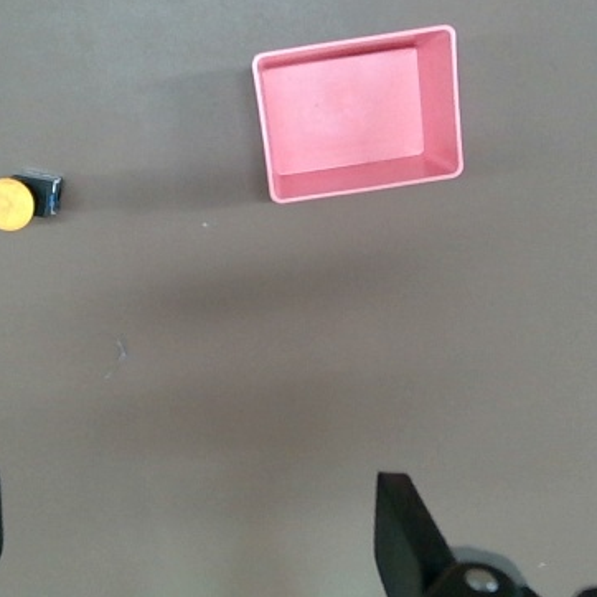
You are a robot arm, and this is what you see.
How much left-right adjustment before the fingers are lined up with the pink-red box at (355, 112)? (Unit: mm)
Around 112 millimeters right.
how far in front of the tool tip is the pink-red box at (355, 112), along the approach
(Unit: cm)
38.1 centimeters ahead.
